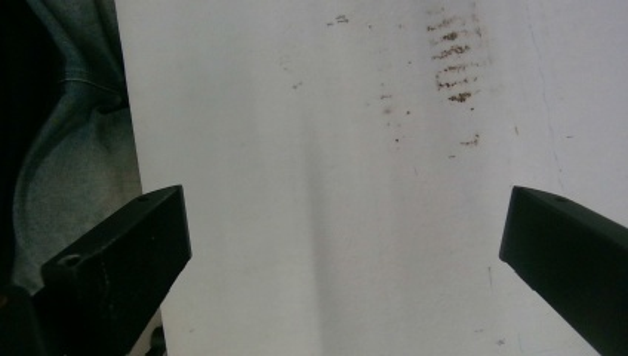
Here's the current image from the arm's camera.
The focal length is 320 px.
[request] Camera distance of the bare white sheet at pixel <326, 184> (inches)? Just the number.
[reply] 9.1
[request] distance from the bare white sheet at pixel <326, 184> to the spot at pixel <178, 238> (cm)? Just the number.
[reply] 14.9
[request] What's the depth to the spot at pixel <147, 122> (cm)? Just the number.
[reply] 23.3
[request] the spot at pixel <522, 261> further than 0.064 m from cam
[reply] Yes
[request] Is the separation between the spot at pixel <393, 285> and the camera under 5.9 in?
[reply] No
